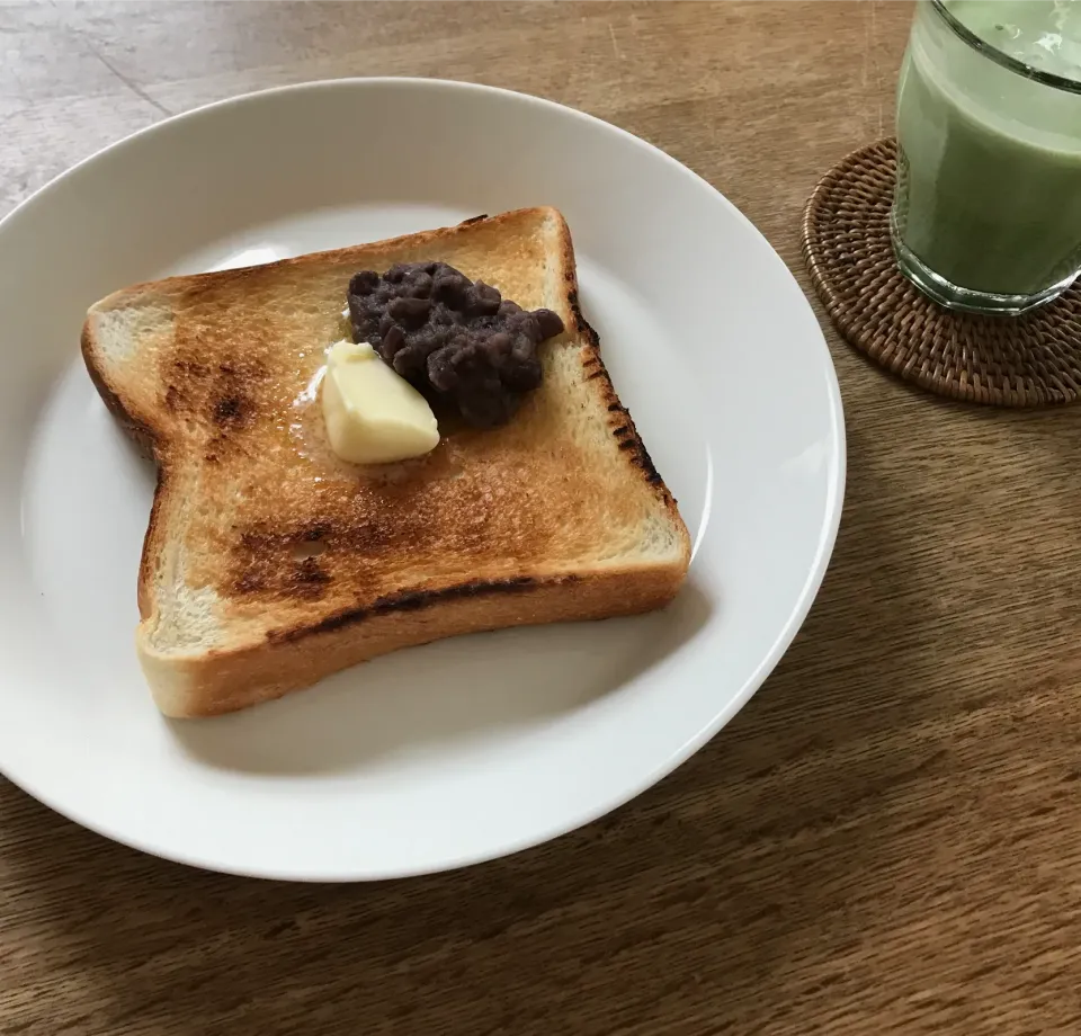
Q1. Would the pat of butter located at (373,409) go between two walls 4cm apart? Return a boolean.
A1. True

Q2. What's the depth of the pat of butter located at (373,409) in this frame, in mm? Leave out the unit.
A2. 318

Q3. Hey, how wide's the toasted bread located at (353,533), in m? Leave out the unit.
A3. 0.113

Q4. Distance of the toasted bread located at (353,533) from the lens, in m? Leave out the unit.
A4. 0.322

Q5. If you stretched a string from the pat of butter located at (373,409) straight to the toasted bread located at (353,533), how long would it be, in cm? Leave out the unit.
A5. 2.8

